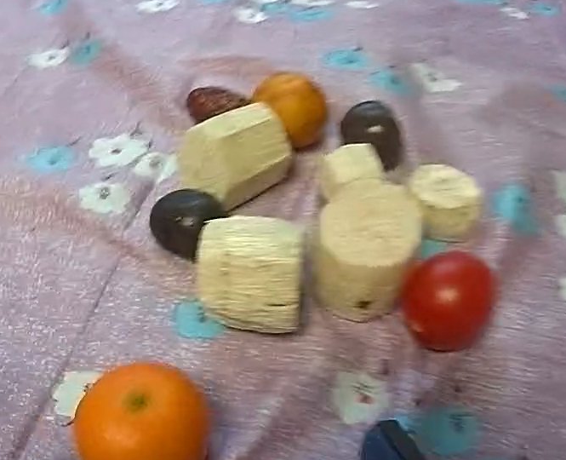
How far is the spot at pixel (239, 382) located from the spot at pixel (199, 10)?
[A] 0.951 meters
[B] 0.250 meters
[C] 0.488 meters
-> [B]
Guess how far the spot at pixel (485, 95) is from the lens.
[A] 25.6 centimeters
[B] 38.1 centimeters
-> [A]
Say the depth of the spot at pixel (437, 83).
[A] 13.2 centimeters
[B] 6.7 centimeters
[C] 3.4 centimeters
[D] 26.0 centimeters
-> [D]
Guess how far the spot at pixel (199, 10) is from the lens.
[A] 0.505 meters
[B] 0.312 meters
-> [B]
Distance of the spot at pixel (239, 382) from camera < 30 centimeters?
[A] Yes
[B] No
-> [A]
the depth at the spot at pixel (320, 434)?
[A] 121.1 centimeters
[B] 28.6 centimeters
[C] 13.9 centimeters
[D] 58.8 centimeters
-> [C]
